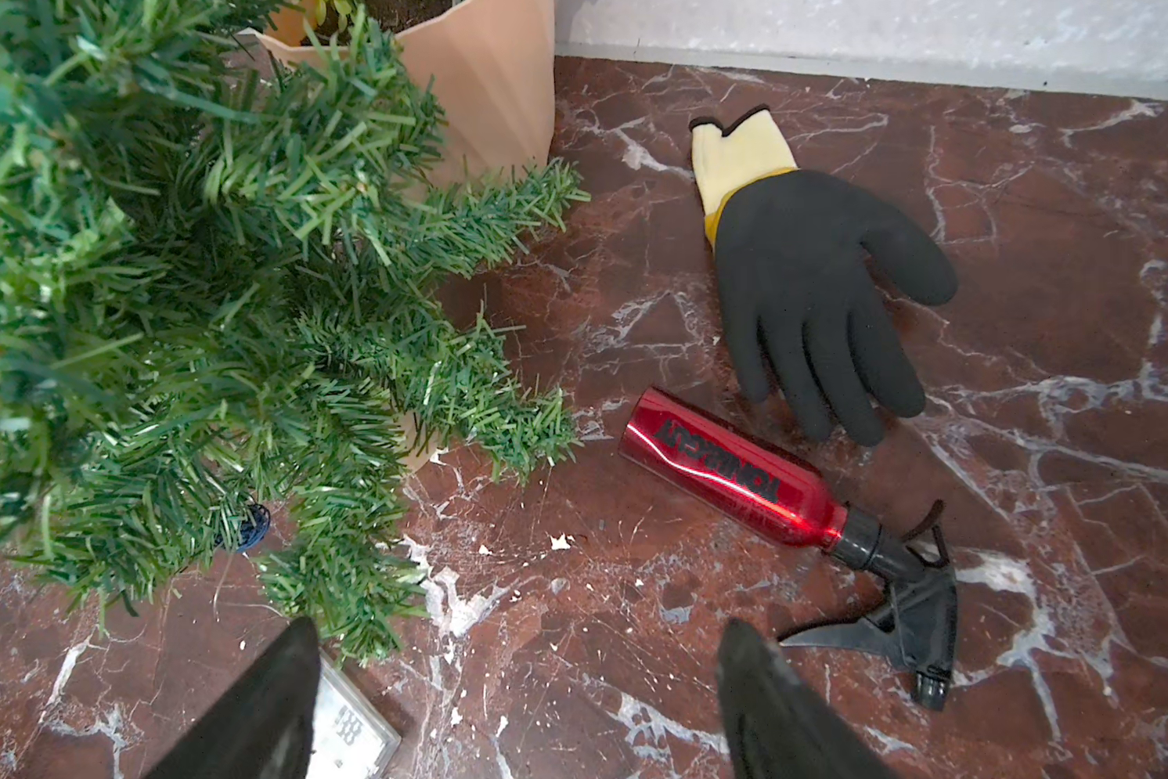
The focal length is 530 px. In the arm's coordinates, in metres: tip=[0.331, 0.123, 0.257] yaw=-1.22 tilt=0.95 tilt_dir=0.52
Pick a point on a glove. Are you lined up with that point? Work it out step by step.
Glove: pixel (789, 222)
Going straight down, the gripper lands at: (611, 631)
Error right in the picture ≈ 0.138 m
Error up in the picture ≈ 0.231 m
Picture right, in the arm's axes = (cos(yaw), sin(yaw)) = (cos(-1.22), sin(-1.22)) = (0.344, -0.939)
Picture up, in the arm's axes = (-sin(yaw), cos(yaw)) = (0.939, 0.344)
Move = error right × picture right + error up × picture up = 0.138 × (0.344, -0.939) + 0.231 × (0.939, 0.344) = (0.264, -0.050) m
Goal = tip + move = (0.331, 0.123) + (0.264, -0.050) = (0.595, 0.073) m
Distance to move = √(0.264² + (-0.050)²) = 0.269 m
Lined up (within 0.02 m)? 0.269 ≥ 0.02, so no
